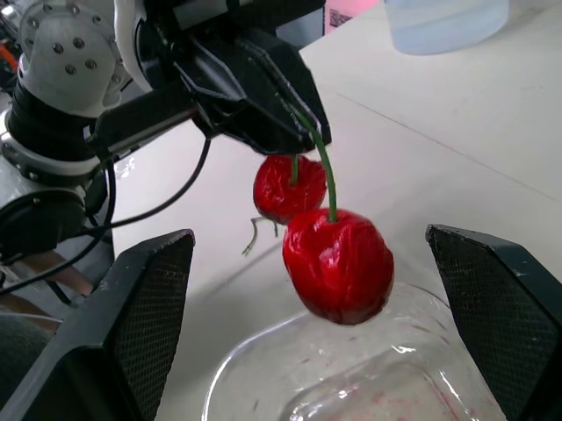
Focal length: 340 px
Q: Find how much deeper the point at (x=349, y=339) is than the point at (x=263, y=69) in this image.
A) 17.9 cm
B) 5.3 cm
C) 9.7 cm
A: A) 17.9 cm
Q: Figure out the depth difference between the point at (x=377, y=405) and the closer point at (x=204, y=29)
A) 11.7 cm
B) 18.5 cm
C) 7.3 cm
D) 29.4 cm
A: A) 11.7 cm
Q: I want to know how far the point at (x=90, y=38) is from the camera.
A) 85.1 cm
B) 185.4 cm
C) 17.9 cm
D) 39.0 cm
A: C) 17.9 cm
Q: The point at (x=140, y=303) and the point at (x=388, y=103): how much farther off is the second one?
A) 17.6 cm
B) 8.1 cm
C) 38.6 cm
D) 3.7 cm
A: C) 38.6 cm
Q: how far the point at (x=388, y=103) from the point at (x=204, y=29)
A) 8.4 cm
B) 17.9 cm
C) 38.5 cm
A: C) 38.5 cm
